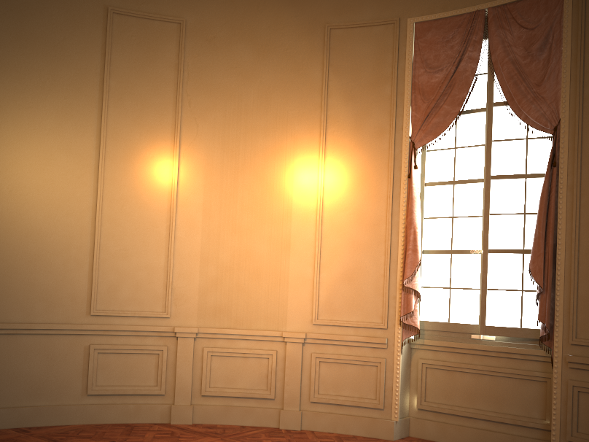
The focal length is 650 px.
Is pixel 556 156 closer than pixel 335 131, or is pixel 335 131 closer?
pixel 556 156

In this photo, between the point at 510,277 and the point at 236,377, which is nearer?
the point at 510,277

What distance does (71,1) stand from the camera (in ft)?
19.5

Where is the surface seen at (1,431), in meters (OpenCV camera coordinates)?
(-2.43, 1.74, 5.25)

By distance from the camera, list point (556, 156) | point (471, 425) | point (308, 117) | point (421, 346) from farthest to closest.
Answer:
1. point (308, 117)
2. point (421, 346)
3. point (471, 425)
4. point (556, 156)

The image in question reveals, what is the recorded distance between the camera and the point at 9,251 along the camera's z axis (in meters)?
5.51

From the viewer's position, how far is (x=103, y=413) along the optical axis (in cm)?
571

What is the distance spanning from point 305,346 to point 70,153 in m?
2.74

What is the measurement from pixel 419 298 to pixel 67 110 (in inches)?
139

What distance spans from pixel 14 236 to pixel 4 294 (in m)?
0.50

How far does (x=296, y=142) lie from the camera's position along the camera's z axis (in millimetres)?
6151

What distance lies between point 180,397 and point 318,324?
56.5 inches

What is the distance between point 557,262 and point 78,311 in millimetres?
4048

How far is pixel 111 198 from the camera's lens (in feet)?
19.5

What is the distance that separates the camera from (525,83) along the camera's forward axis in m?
5.28

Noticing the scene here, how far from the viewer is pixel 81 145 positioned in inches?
231

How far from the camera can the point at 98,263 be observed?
583cm

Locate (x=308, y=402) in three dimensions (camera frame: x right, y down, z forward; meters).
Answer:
(0.13, 1.67, 5.86)

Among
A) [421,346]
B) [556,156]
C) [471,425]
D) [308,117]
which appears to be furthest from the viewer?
[308,117]

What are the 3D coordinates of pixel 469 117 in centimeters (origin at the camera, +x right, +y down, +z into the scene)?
(154, -91, 578)

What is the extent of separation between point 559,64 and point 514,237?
1.39 metres

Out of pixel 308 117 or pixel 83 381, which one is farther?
pixel 308 117

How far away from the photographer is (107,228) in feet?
19.4
